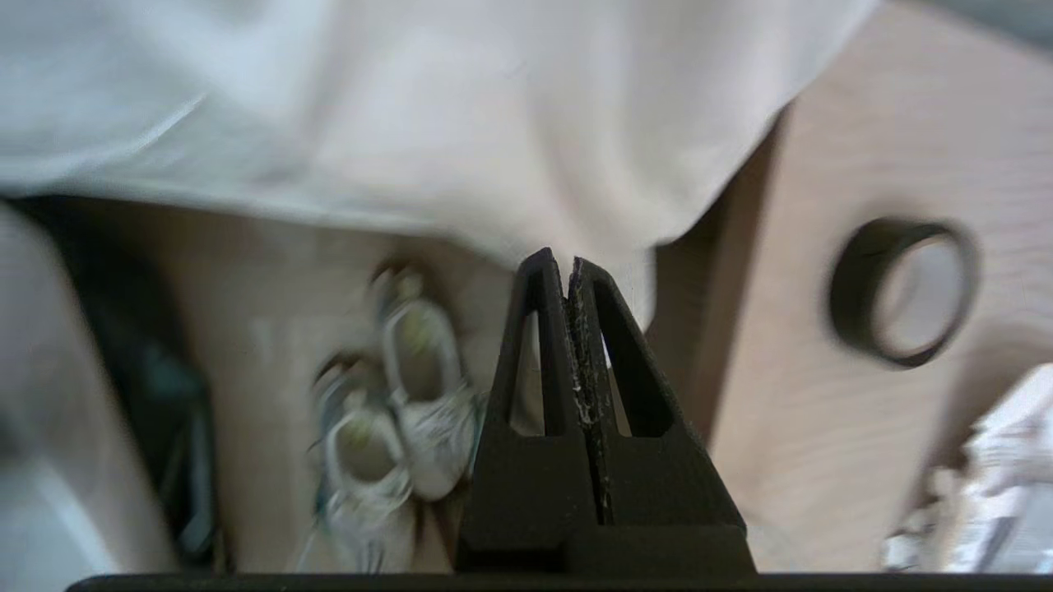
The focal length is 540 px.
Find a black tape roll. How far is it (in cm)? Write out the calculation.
Pixel: (905, 272)
Edge pixels: (877, 356), (926, 222)
Size in the image = √((926 − 877)² + (356 − 222)²) = 143 px
True size ≈ 5.1 cm
Depth = focal length × true size ÷ size in the image = 540 × 5.1 ÷ 143 = 19.3 cm
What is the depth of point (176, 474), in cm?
41.1
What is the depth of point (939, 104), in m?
0.199
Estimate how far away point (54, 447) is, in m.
0.347
